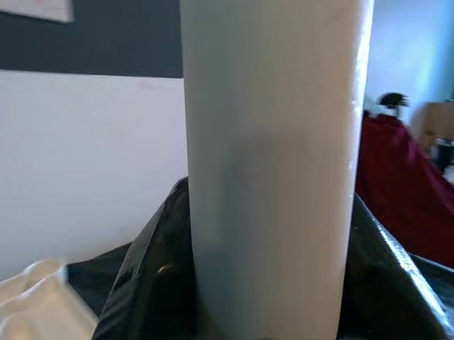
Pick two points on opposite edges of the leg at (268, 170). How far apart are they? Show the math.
Physical size ≈ 3.5 cm
Endpoints: (189, 170), (355, 170)
Apparent size = 355 - 189 = 166 px
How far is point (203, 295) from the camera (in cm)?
6.1
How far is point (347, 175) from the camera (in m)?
0.058
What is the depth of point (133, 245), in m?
0.067
